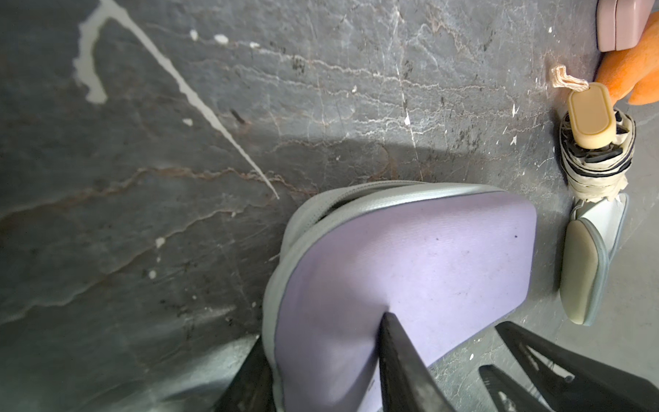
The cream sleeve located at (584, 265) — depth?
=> 338 millimeters
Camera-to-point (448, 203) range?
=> 95 millimeters
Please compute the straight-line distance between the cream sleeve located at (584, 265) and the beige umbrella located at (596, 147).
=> 206 millimeters
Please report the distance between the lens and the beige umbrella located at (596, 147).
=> 218 millimeters
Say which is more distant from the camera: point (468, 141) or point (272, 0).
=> Point (468, 141)
